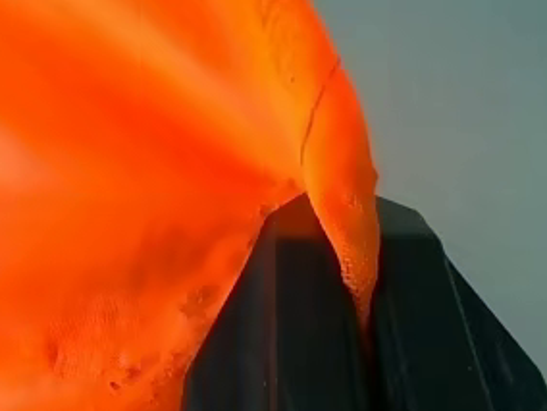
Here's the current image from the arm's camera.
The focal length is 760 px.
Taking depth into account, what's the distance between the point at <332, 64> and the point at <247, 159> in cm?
About 1.9 cm apart.

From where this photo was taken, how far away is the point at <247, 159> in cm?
Close to 10.4 cm.

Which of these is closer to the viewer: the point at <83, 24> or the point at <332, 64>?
The point at <332, 64> is in front.

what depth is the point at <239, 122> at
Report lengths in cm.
The depth is 10.3 cm.

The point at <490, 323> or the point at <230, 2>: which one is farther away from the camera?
The point at <230, 2> sits farther back.

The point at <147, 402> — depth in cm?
Maybe 9.9 cm.

